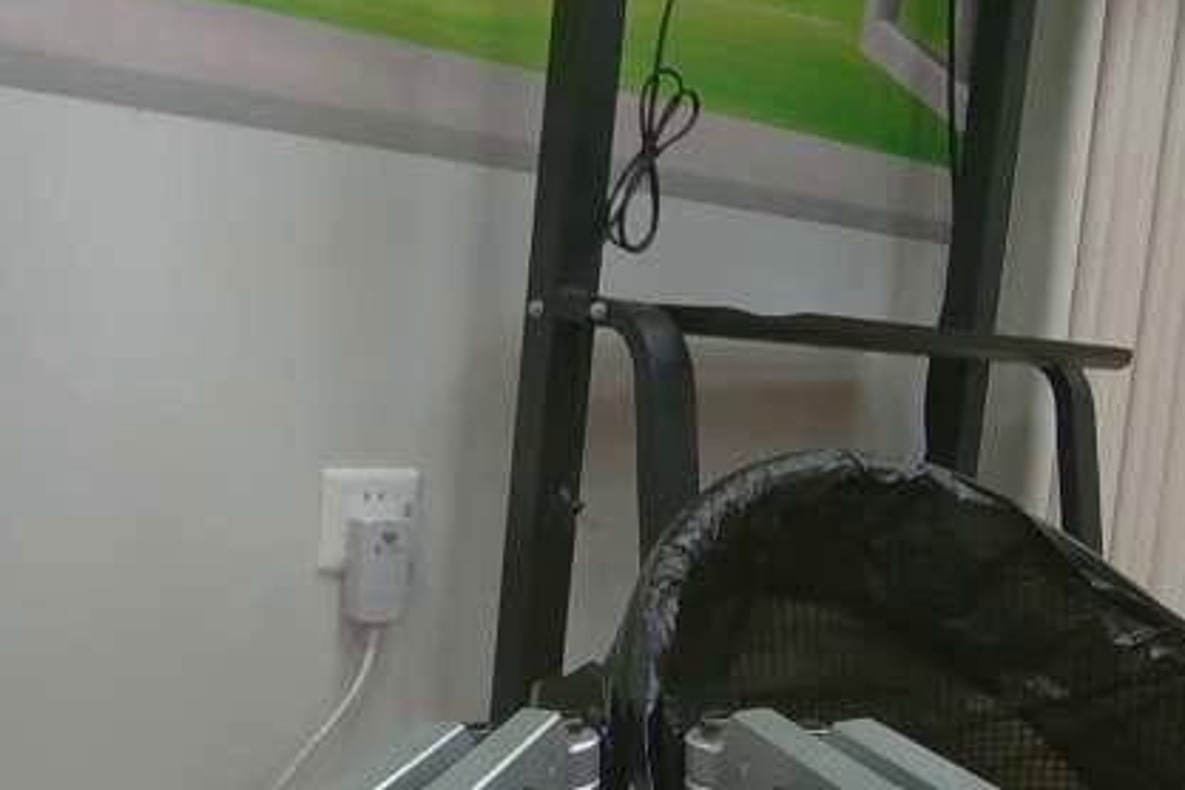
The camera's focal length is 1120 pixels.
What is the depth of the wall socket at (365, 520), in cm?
92.4
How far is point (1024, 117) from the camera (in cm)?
120.1
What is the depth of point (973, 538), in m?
0.298
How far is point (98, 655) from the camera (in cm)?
81.4
